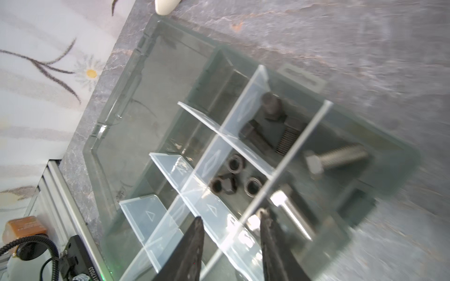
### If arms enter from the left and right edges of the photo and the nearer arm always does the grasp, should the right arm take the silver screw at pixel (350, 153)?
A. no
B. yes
B

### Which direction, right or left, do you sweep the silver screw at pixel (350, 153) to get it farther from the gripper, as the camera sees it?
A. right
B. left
A

